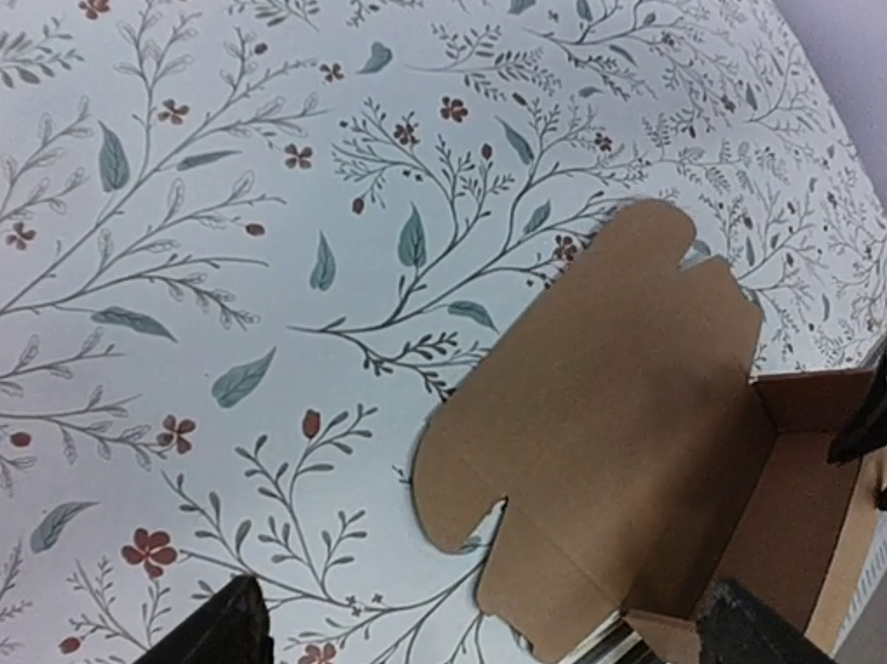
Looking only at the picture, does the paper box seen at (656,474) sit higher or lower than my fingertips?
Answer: higher
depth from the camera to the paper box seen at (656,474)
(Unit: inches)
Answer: 12.0 inches
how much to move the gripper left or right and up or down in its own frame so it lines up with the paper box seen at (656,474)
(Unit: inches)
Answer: right by 3.7 inches, then down by 4.8 inches
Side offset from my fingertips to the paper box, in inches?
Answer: right by 3.7 inches
